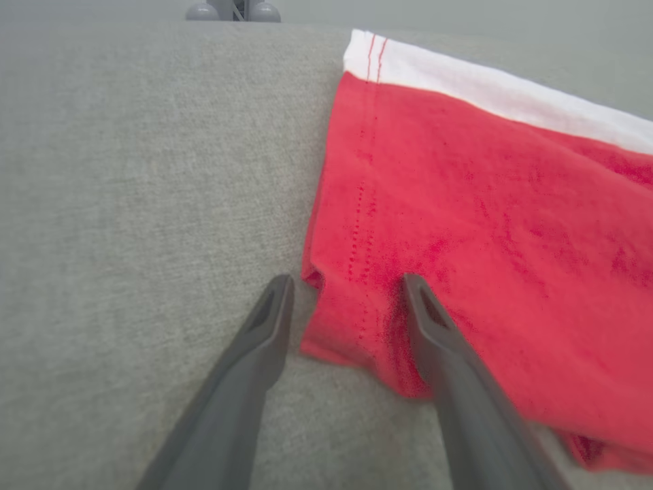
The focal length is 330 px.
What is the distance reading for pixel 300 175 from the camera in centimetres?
12.6

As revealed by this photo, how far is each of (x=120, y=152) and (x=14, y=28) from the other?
84mm

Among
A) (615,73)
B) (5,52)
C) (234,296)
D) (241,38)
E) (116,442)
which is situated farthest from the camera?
(615,73)

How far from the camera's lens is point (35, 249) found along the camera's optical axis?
0.091m

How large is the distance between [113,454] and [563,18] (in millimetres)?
888

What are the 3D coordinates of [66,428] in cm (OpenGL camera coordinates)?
(-5.6, -4.0, -7.2)

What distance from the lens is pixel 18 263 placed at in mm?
88

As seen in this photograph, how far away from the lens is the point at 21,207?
9.7 centimetres

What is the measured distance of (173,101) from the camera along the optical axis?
0.133 meters

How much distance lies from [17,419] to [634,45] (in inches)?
45.55

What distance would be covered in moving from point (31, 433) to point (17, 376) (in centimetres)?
1.3

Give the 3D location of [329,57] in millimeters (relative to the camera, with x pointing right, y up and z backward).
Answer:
(2, 97, -176)

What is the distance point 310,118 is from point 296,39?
67 mm

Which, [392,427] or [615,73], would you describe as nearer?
[392,427]

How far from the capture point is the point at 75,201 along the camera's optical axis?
0.101m

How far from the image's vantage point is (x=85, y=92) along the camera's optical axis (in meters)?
0.126

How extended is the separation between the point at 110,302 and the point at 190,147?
0.060 meters

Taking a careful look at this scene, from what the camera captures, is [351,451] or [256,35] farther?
[256,35]

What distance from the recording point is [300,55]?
172 millimetres

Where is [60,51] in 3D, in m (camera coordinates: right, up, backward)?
(-0.104, 0.076, -0.136)

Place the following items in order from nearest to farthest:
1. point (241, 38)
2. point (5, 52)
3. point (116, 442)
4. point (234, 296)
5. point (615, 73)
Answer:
point (116, 442) → point (234, 296) → point (5, 52) → point (241, 38) → point (615, 73)

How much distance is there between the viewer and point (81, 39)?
0.143m
